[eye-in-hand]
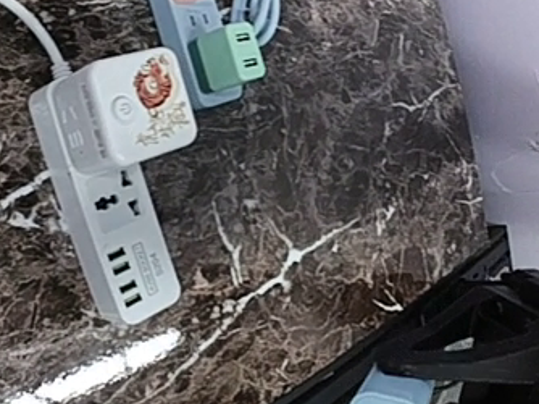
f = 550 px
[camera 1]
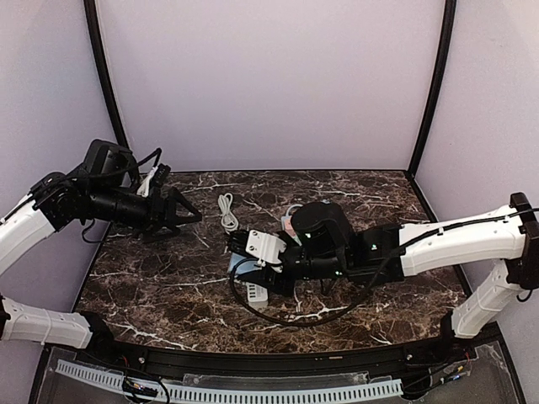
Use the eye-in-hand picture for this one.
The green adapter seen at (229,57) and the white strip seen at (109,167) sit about 120 mm from each other.
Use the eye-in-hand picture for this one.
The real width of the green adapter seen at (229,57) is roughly 47 mm.
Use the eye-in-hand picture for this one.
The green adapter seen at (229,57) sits 360 mm from the camera.
